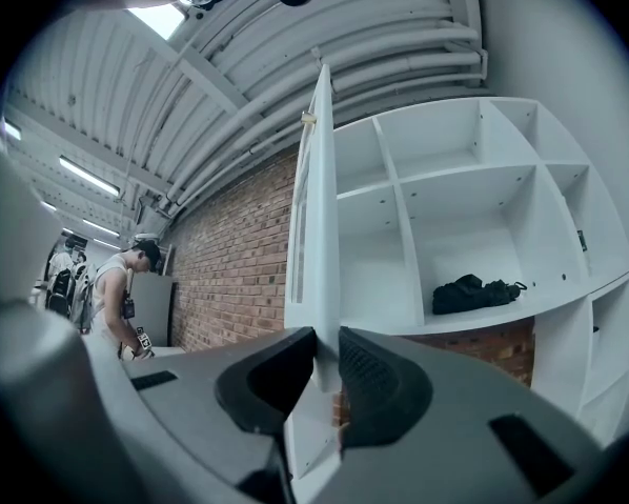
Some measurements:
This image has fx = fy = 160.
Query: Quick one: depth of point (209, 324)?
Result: 105.4 cm
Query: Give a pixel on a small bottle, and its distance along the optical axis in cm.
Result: Small bottle not visible
